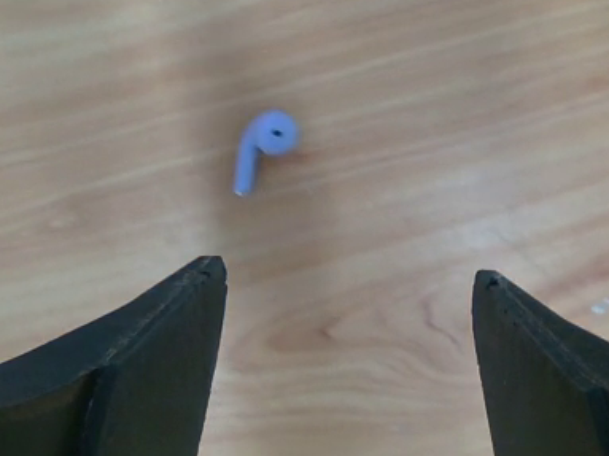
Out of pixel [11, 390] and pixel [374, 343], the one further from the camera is pixel [374, 343].
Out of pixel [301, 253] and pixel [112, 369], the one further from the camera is pixel [301, 253].
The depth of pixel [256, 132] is 219 mm.
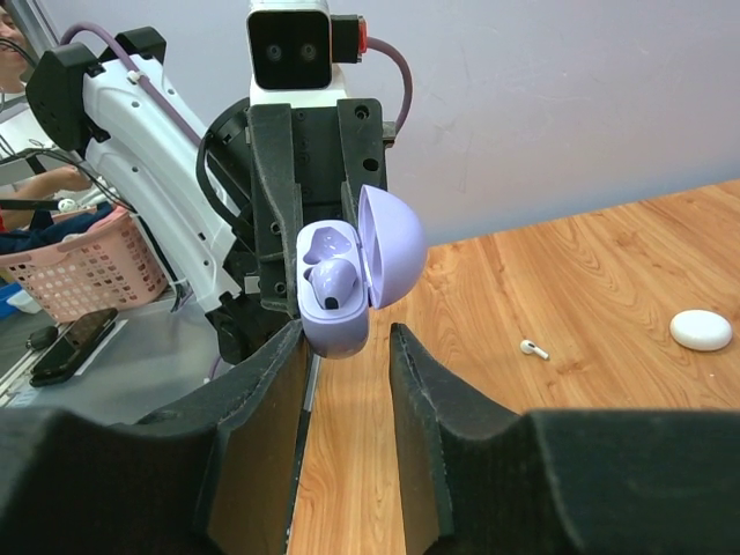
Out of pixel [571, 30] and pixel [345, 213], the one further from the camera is pixel [571, 30].
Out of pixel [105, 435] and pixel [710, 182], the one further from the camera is pixel [710, 182].
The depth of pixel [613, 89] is 650 mm.
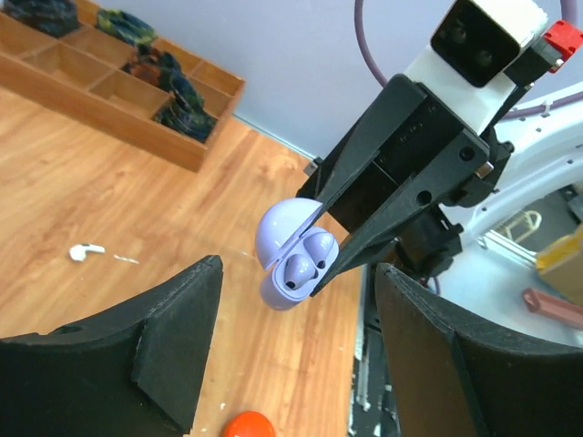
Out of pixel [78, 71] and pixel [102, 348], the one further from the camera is pixel [78, 71].
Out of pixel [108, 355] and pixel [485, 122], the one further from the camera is pixel [485, 122].
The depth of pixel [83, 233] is 389 mm.
